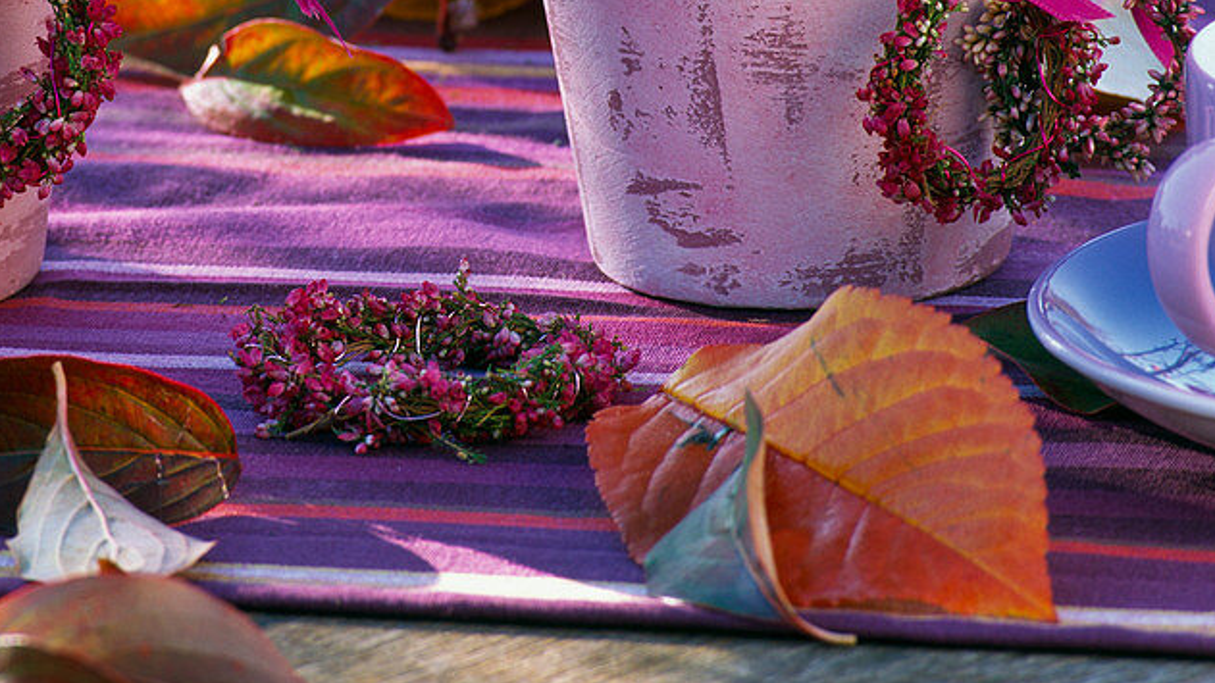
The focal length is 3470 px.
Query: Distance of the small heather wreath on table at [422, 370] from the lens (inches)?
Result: 29.2 in
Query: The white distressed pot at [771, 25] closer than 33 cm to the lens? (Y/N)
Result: N
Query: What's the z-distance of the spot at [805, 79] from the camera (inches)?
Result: 31.1 in
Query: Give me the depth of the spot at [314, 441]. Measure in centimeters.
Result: 74.4 cm
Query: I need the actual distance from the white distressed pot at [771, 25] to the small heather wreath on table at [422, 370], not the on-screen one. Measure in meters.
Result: 0.117 m
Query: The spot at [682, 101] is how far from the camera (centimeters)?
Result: 79.9 cm
